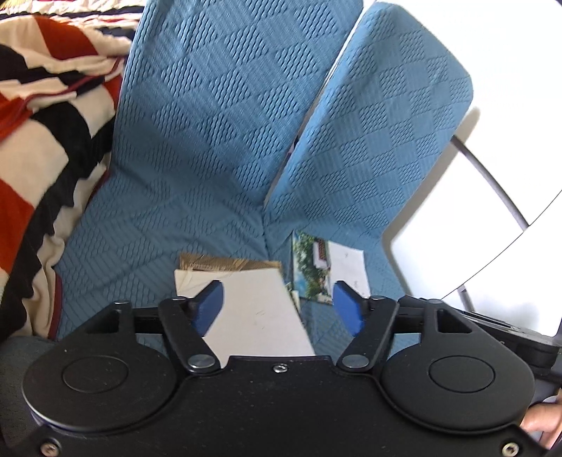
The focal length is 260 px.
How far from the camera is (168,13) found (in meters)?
0.312

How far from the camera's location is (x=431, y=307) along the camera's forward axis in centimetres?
8.6

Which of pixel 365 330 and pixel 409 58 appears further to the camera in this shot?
pixel 409 58

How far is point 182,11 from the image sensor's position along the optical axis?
1.038 ft

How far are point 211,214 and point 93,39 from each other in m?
0.507

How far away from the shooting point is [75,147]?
324 mm

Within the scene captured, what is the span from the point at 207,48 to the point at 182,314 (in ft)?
1.476

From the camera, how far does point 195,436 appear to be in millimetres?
35

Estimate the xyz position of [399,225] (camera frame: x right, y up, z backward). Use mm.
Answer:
(396, -16, -790)

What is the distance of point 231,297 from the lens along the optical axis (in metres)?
0.371

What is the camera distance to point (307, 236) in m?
0.610

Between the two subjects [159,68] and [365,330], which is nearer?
[365,330]

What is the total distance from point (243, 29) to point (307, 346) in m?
0.527

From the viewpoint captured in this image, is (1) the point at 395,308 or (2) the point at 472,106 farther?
(2) the point at 472,106

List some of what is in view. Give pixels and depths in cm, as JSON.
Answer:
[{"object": "blue sofa cover", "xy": [211, 141], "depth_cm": 50.0}, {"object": "white card", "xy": [260, 316], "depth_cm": 36.7}]

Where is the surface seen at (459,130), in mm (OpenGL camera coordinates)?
(535, 266, -602)

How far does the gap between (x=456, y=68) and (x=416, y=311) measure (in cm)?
60.9

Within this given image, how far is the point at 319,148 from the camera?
50.0 centimetres
